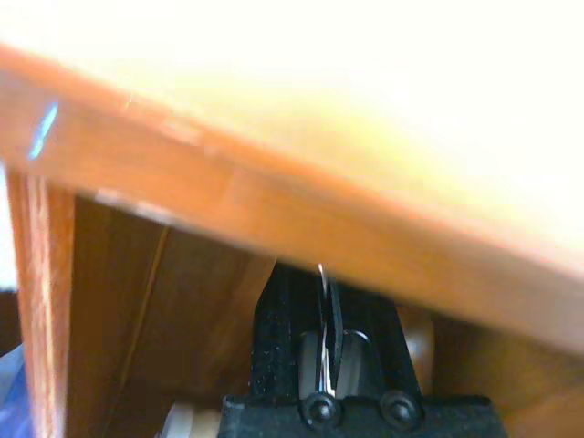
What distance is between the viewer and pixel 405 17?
0.11 meters

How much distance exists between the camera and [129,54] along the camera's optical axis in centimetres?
7.4

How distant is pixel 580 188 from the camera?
0.371ft

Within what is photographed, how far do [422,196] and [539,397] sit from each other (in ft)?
0.28

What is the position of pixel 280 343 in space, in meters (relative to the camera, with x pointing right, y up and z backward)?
(-0.001, -0.024, -0.070)

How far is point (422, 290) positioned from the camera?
0.220ft

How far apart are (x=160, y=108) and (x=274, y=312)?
0.149 feet

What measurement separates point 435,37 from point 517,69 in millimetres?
30

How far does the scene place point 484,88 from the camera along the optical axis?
0.366 ft

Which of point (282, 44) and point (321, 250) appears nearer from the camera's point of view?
point (321, 250)

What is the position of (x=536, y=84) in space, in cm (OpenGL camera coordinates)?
(8.1, 4.4, -11.6)

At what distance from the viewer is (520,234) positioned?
9.5 cm

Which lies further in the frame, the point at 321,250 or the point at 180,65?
the point at 180,65

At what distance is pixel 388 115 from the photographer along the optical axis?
0.09 metres

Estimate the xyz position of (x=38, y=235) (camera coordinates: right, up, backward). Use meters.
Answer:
(-0.046, -0.003, -0.065)

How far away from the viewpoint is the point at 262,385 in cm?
6.5

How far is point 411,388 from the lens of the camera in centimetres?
6.6

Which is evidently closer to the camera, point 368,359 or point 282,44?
point 368,359

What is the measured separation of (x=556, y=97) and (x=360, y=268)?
0.10 meters

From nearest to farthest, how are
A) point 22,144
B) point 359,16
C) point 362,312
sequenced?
point 22,144, point 362,312, point 359,16

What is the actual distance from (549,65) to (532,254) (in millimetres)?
69

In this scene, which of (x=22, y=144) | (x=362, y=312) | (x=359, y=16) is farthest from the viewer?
(x=359, y=16)

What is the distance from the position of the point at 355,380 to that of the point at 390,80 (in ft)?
0.27
